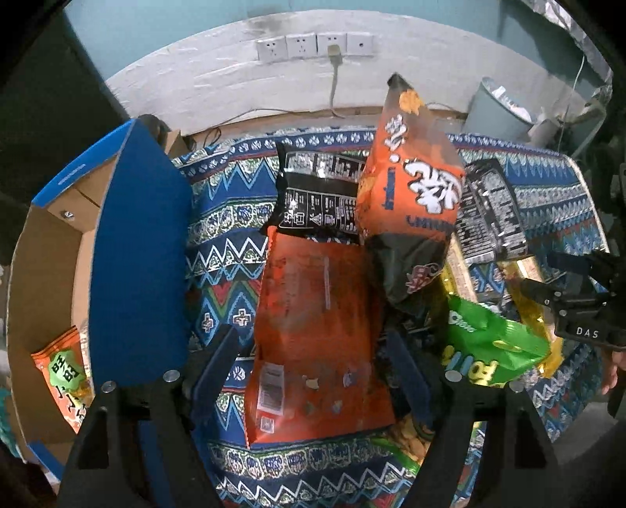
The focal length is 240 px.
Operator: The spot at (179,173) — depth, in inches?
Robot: 7.9 in, roughly.
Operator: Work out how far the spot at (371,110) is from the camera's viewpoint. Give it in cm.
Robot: Somewhere near 72.5 cm.
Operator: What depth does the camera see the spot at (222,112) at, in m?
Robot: That's 0.670 m.
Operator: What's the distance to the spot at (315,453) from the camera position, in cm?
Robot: Depth: 14.3 cm.
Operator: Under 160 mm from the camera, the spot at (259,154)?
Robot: No
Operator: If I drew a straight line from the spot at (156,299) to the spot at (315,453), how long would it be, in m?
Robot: 0.166 m or so.
